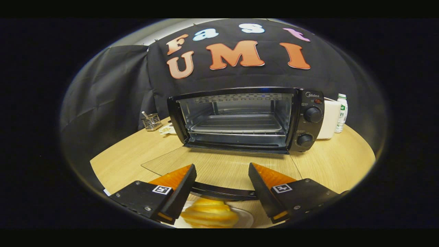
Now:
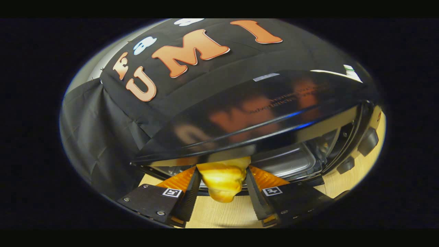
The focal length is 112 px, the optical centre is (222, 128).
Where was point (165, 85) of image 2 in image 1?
[201, 72]
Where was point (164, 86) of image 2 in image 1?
[199, 72]
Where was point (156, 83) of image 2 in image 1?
[194, 68]
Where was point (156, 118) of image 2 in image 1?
[174, 95]
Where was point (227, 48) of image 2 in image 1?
[263, 63]
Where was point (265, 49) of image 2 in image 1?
[290, 72]
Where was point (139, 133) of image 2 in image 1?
[149, 101]
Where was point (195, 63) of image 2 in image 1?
[234, 65]
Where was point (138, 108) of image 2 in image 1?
[163, 82]
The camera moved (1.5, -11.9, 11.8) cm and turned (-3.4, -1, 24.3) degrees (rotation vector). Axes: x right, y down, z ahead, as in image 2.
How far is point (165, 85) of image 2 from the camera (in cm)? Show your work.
Same point in image 1: (201, 72)
Lens distortion: too large to triangulate
Depth by eye ≈ 68.5 cm
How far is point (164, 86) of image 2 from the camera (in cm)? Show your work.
Same point in image 1: (199, 72)
Lens distortion: too large to triangulate
Depth by eye ≈ 69.1 cm
